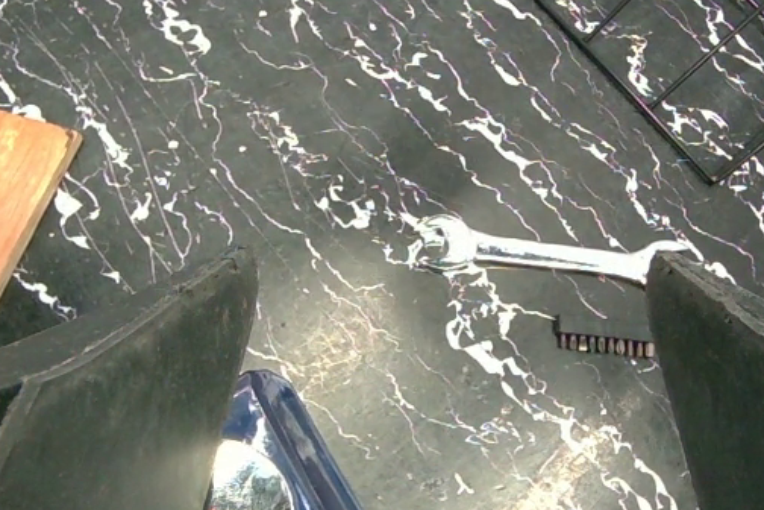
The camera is 45.7 centimetres above the countertop.
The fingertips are 31.6 centimetres off the countertop.
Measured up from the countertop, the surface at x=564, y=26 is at 0.0 centimetres.
